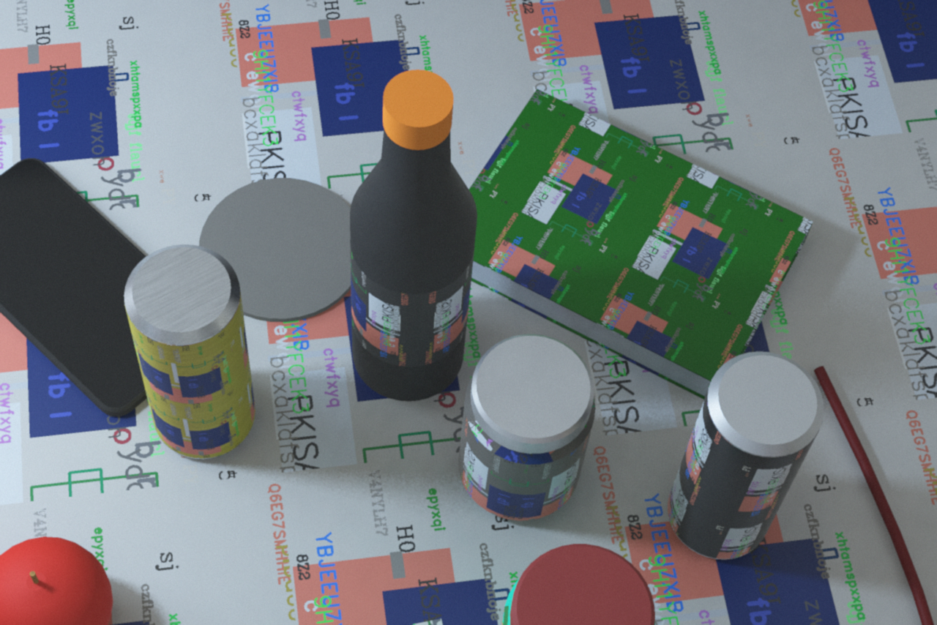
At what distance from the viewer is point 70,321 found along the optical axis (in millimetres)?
953

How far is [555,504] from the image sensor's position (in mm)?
908

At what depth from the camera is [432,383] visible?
0.938m

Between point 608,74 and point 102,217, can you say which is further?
point 608,74

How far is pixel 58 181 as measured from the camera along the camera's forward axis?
995mm

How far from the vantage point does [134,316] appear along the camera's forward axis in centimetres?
81.7

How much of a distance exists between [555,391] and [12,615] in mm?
272

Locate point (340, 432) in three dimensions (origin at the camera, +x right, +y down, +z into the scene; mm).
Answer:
(-67, 63, 938)

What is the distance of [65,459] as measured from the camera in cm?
92.3

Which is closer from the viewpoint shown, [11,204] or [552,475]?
[552,475]

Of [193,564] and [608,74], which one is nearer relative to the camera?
[193,564]

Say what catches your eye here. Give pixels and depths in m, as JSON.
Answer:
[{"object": "jar", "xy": [525, 427], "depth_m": 0.839}, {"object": "coaster", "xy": [283, 246], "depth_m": 0.987}]

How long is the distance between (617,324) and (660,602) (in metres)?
0.150

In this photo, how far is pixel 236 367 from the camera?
0.861 m

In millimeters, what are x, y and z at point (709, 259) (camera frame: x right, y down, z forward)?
(131, -29, 974)

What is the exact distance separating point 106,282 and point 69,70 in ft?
0.494

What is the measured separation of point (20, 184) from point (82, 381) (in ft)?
0.427

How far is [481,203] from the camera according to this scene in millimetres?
985
